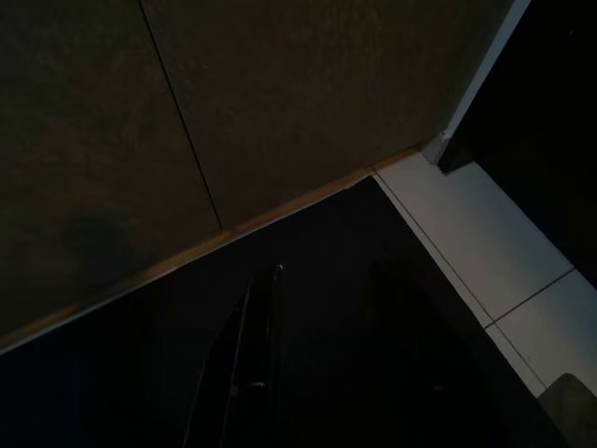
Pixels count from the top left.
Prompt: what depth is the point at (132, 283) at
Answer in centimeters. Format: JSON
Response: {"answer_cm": 69.1}

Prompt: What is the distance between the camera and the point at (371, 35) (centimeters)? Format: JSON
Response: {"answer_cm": 48.9}

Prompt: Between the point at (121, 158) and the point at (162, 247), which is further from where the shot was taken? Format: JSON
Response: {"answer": "point at (162, 247)"}

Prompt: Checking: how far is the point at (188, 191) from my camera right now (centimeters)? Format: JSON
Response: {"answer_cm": 54.8}

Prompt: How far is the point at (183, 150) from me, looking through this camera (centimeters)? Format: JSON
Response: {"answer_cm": 47.9}

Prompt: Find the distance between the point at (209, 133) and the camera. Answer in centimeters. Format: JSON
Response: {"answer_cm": 47.8}

